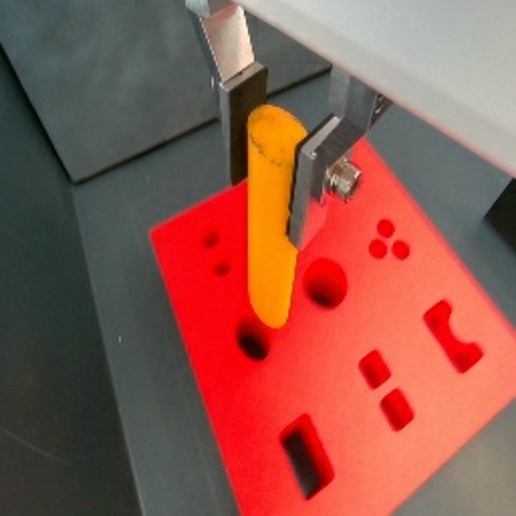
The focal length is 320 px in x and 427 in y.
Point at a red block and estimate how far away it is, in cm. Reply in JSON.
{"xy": [390, 357], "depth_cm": 23.7}
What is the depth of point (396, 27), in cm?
6.4
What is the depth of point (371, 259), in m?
0.272
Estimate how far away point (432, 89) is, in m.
0.063
